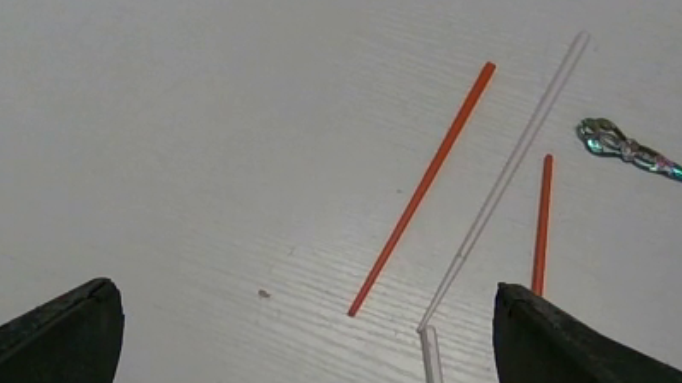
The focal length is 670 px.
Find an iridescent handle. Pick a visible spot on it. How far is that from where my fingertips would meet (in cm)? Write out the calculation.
Where the fingertips would meet: at (304, 296), depth ≈ 14.9 cm
Iridescent handle: at (602, 135), depth ≈ 41.9 cm
Ahead = object depth − fingertip depth = 41.9 − 14.9 = 27.0 cm
Right of the fingertips ≈ 17.7 cm
Down from the fingertips ≈ -7.0 cm
Total distance = √(ahead² + right² + down²) = √(27.0² + 17.7² + (-7.0)²) = 33.0 cm
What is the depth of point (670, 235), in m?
0.398
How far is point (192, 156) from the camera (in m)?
0.410
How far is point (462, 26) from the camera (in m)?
0.447
